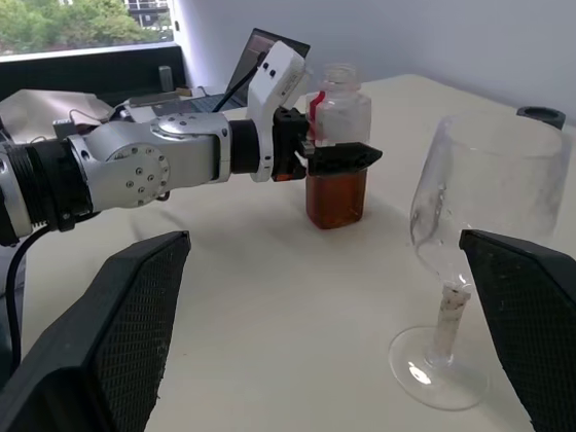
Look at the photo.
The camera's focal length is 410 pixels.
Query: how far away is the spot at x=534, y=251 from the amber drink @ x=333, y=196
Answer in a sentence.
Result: The straight-line distance between the amber drink @ x=333, y=196 and the spot at x=534, y=251 is 31.3 centimeters.
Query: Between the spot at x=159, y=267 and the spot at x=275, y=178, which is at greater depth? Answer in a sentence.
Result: When the spot at x=159, y=267 and the spot at x=275, y=178 are compared by camera distance, the farther is the spot at x=275, y=178.
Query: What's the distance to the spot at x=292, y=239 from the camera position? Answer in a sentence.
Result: The distance from the camera to the spot at x=292, y=239 is 40.0 centimeters.
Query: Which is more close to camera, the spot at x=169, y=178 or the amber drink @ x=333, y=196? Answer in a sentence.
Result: Between the spot at x=169, y=178 and the amber drink @ x=333, y=196, the one more in the foreground is the spot at x=169, y=178.
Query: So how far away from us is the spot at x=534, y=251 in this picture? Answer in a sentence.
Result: Along the camera's viewing axis, the spot at x=534, y=251 is 8.0 centimeters out.
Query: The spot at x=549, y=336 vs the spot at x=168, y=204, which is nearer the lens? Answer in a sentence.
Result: Between the spot at x=549, y=336 and the spot at x=168, y=204, the one closer to the camera is the spot at x=549, y=336.
